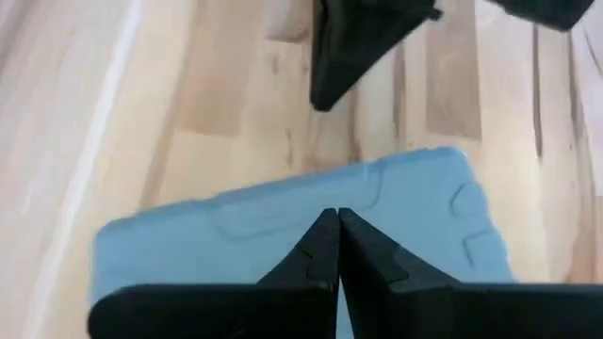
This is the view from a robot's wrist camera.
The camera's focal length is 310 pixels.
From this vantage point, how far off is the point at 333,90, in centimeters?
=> The point at 333,90 sits about 17.5 centimeters away.
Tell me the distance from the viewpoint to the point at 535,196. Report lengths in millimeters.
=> 206 millimeters or so.
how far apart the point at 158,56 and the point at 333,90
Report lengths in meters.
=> About 0.123 meters.
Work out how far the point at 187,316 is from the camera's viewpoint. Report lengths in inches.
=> 1.4 inches from the camera.
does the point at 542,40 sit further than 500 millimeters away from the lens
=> no
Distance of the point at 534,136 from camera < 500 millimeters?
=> yes
